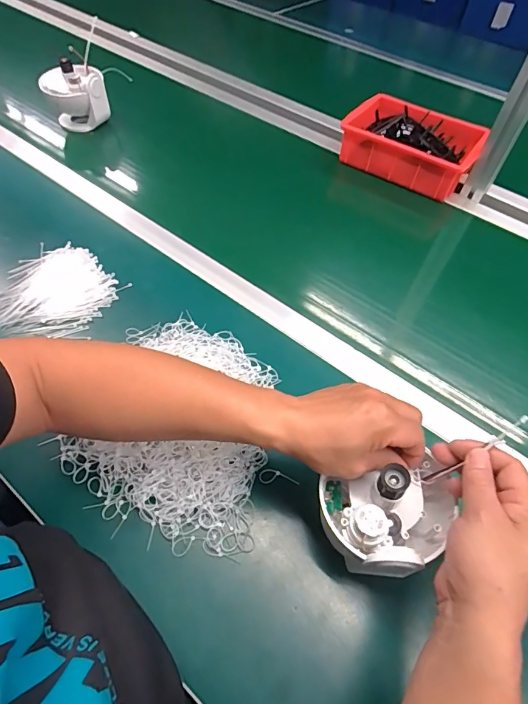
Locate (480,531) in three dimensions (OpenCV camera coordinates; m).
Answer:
(0.150, 0.124, 0.282)

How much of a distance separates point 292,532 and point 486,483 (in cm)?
19.2

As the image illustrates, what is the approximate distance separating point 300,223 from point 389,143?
23.7 cm

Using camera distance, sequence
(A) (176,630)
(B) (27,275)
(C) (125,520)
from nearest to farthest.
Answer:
(A) (176,630) < (C) (125,520) < (B) (27,275)

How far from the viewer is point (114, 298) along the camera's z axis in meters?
0.575

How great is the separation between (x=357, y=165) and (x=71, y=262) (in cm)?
56.2

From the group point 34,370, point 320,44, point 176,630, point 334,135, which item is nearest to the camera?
point 34,370

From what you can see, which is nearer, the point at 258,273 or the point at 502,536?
the point at 502,536

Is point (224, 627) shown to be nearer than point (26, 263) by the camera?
Yes

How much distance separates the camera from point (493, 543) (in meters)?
0.275

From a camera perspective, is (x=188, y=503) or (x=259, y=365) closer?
(x=188, y=503)

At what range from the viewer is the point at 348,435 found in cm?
32.3

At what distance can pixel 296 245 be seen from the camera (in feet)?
3.019

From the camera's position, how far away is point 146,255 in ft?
2.024

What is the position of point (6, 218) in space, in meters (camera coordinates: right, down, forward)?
(-0.413, -0.214, 0.654)

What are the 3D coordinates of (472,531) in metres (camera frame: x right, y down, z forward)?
(0.146, 0.126, 0.286)

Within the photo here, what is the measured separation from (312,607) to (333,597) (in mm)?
22

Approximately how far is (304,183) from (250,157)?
0.164 metres

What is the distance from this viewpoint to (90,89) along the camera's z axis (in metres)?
0.783

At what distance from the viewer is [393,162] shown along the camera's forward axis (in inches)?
29.37

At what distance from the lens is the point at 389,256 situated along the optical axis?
0.853 meters

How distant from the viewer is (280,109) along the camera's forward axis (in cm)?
95.2

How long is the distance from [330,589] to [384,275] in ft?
2.123
